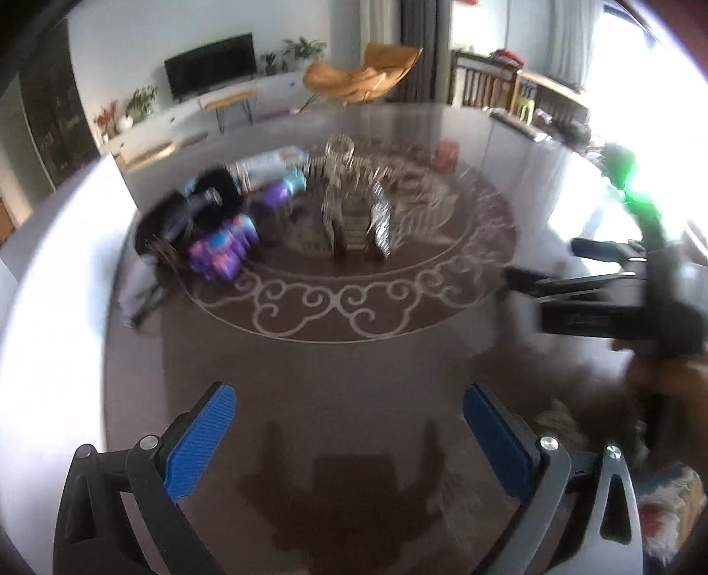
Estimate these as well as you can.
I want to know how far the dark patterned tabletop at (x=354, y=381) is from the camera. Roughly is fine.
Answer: Roughly 158 millimeters
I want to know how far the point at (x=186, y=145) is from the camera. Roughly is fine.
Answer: Roughly 1870 millimeters
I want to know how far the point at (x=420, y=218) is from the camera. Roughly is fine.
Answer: Roughly 243 millimeters
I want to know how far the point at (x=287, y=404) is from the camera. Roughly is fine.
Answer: Roughly 151 millimeters
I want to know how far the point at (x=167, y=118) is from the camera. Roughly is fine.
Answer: Roughly 1703 millimeters
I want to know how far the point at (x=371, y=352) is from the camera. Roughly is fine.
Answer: Roughly 168 millimeters
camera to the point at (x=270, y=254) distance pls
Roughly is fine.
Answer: Roughly 220 millimeters
